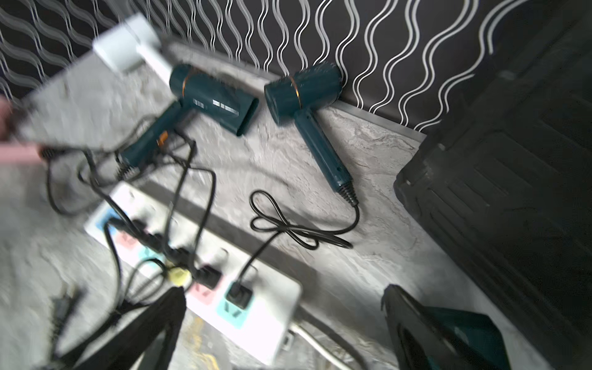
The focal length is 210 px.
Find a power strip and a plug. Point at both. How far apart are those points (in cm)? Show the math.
Power strip: at (256, 326), depth: about 21.7 cm
Plug: at (239, 294), depth: about 22.0 cm
Difference in the image plane: about 3.5 cm
Depth difference = 22.0 - 21.7 = 0.3 cm
Straight-line distance = sqrt(difference in the image plane^2 + depth difference^2) = sqrt(3.5^2 + 0.3^2) = 3.5 cm
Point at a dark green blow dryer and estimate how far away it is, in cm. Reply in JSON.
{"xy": [299, 94], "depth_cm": 31.1}
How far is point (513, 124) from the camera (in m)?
0.145
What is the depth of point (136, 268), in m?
0.275
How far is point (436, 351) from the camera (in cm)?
6.4
